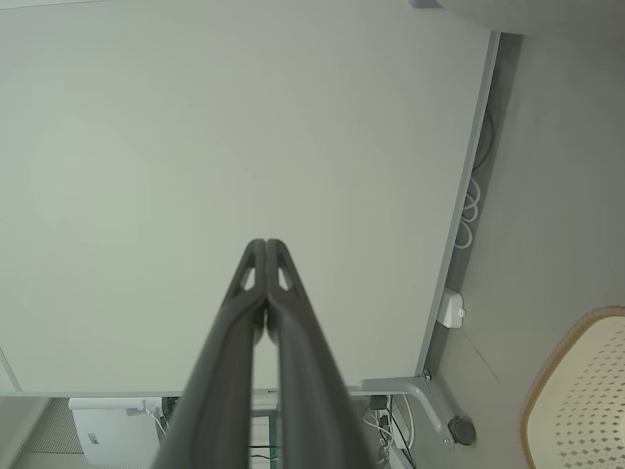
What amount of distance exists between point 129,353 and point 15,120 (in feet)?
2.03

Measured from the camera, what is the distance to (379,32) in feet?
1.89

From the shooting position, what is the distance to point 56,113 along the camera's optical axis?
21.11 inches

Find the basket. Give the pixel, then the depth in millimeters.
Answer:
[603,384], 440 millimeters

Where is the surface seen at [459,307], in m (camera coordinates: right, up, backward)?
(0.380, -0.189, -0.880)

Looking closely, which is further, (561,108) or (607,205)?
(561,108)

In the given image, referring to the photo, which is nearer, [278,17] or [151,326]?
[278,17]

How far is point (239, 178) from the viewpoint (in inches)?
25.56

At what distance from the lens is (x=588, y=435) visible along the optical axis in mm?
468

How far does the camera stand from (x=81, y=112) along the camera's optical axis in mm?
544

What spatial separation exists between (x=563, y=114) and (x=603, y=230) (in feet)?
0.67

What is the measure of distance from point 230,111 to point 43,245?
0.52 metres

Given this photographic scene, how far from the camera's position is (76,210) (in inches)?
24.45

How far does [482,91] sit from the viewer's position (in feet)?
2.14

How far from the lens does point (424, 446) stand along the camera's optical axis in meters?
1.10

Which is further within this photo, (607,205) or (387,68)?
(387,68)

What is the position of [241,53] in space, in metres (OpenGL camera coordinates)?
(-0.126, 0.325, -0.553)

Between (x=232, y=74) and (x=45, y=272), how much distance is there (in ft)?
2.06
